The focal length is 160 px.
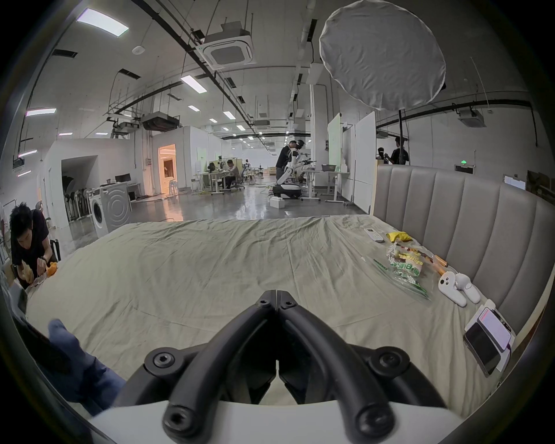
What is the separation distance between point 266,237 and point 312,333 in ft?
2.230

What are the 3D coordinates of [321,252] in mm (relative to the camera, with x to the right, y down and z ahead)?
(163, 114, 594)

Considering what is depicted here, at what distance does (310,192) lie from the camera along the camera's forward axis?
4035 mm

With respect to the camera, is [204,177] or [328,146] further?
[204,177]

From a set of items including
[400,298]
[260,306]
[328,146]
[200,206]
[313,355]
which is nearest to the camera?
[313,355]

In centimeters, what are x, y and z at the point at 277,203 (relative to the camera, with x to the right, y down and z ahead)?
(-0.2, -37.2, 319.7)

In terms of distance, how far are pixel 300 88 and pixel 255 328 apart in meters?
7.683

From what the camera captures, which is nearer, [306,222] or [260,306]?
[260,306]

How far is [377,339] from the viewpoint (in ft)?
0.772

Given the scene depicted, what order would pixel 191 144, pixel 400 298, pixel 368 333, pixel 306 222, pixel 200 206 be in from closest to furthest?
pixel 368 333
pixel 400 298
pixel 306 222
pixel 200 206
pixel 191 144

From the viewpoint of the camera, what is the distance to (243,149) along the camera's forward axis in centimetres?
701.9

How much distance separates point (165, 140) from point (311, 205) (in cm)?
701.5

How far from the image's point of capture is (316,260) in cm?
54.7

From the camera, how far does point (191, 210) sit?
3.547 meters

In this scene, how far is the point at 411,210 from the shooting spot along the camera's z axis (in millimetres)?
623

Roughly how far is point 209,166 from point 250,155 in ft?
6.959

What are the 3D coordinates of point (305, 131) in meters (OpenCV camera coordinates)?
(1.258, -4.179, 6.741)

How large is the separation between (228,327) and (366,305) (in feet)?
1.281

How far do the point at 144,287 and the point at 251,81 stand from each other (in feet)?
25.236

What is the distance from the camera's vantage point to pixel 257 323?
72 millimetres

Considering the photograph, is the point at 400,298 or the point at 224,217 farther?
the point at 224,217

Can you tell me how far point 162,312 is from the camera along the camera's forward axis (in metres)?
0.301

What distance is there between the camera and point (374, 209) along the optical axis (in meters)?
0.974
